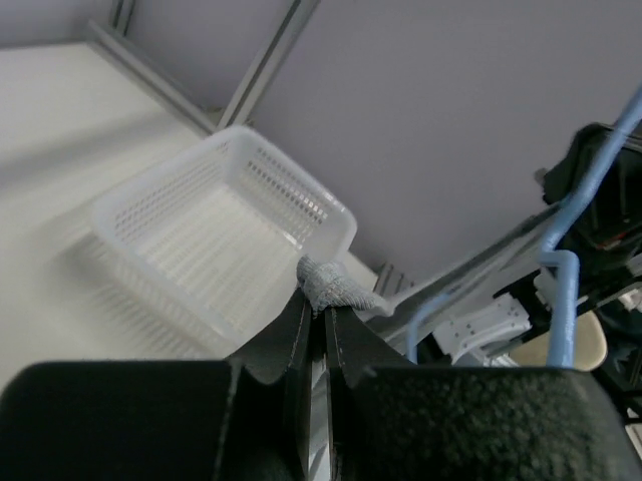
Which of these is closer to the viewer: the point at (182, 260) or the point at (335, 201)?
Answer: The point at (182, 260).
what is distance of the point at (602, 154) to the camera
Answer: ~8.8 in.
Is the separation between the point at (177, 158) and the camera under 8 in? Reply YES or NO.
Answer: NO.
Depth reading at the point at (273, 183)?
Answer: ~26.7 in.
